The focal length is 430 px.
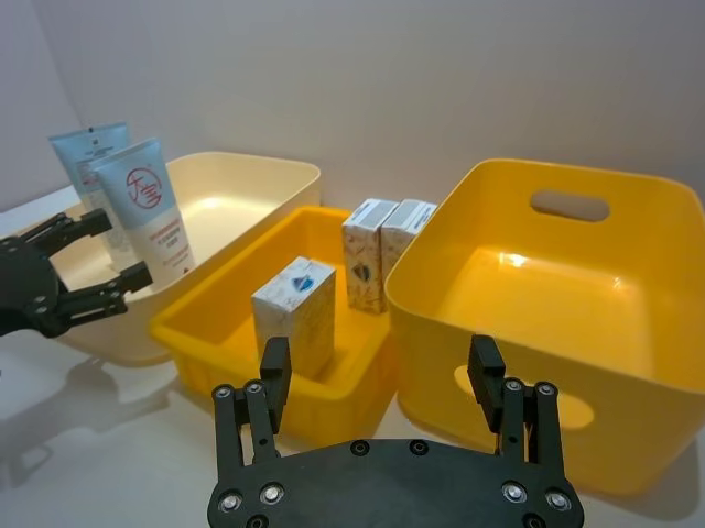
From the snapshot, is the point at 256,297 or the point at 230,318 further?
the point at 230,318

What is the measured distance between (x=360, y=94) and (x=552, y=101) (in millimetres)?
221

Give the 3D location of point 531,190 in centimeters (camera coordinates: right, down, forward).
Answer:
(19.6, -8.1, 47.9)

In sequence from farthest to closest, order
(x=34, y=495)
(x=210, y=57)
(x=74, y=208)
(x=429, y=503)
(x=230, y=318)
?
(x=210, y=57) > (x=74, y=208) > (x=230, y=318) > (x=34, y=495) > (x=429, y=503)

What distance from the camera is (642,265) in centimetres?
45.0

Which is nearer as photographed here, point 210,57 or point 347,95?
point 347,95

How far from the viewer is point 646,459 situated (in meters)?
0.243

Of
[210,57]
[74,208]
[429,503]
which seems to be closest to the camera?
[429,503]

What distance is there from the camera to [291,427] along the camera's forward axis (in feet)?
1.047

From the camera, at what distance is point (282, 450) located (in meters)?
0.322

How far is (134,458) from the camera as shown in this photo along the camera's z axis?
1.066ft

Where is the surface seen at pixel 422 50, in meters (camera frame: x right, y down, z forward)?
(0.075, -0.236, 0.475)

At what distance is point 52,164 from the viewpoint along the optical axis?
0.794 m

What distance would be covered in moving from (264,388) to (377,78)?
456 millimetres

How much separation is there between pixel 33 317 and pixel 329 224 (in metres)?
0.297

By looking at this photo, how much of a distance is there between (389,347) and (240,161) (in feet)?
1.444

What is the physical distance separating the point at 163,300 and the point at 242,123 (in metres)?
0.362

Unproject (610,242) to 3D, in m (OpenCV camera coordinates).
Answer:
(0.276, -0.023, 0.463)

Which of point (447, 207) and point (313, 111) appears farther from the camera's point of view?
point (313, 111)

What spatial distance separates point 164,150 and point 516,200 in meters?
0.588

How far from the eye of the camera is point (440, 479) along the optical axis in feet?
0.360

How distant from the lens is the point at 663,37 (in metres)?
0.379

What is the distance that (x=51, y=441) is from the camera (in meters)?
0.342
